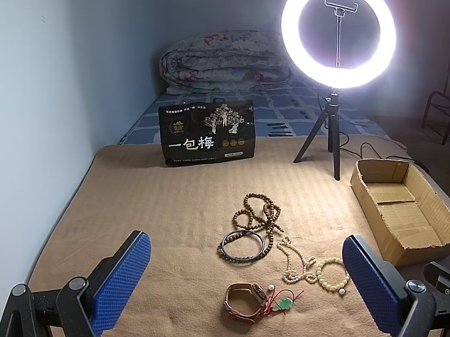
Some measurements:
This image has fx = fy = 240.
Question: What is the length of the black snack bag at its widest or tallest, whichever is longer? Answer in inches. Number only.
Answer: 9.2

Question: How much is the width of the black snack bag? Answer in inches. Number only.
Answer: 5.9

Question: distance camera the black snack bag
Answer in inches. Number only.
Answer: 22.3

